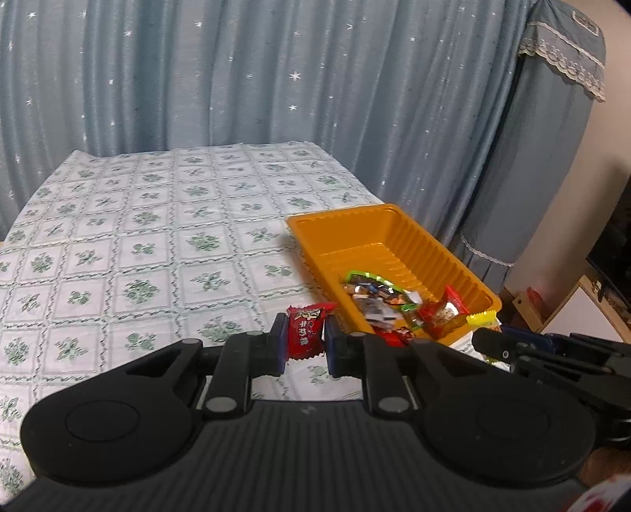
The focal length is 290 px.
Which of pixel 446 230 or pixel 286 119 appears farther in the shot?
pixel 446 230

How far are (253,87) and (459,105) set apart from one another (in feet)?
2.923

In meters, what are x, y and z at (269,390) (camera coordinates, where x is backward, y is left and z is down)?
(-0.283, 0.040, 0.148)

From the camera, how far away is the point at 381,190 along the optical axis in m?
1.112

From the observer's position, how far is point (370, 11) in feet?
2.364

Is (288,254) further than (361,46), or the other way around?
(361,46)

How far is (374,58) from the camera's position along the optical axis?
84.2 cm

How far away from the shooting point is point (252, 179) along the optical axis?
636mm

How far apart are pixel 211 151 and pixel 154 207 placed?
311mm

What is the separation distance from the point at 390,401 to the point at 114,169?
77.7cm

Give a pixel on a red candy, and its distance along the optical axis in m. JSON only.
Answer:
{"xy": [306, 333], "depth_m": 0.144}

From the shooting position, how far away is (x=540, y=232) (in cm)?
118.4

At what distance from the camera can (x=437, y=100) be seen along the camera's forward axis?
1061 mm

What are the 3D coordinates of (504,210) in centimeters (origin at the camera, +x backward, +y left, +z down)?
(-109.3, -87.6, -17.5)

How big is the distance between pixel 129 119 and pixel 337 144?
72.4 centimetres

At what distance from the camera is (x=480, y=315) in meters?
0.313

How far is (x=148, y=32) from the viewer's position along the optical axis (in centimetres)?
56.3

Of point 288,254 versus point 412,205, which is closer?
point 288,254
